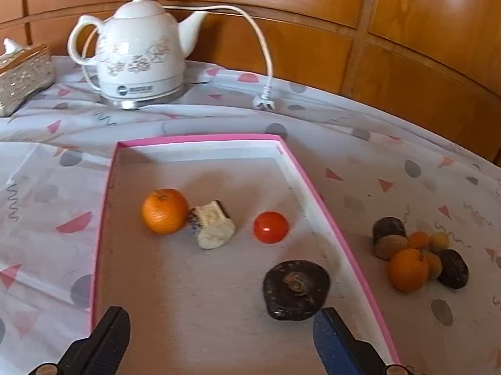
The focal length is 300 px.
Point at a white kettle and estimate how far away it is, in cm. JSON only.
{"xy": [142, 50], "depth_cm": 37.8}
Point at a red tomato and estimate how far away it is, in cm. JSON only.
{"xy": [270, 227], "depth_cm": 24.4}
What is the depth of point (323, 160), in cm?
37.1
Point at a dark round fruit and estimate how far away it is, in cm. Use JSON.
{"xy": [453, 276], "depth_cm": 23.9}
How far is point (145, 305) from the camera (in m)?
0.210
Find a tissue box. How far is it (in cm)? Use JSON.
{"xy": [8, 79], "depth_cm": 40.6}
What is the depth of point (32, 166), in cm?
32.2
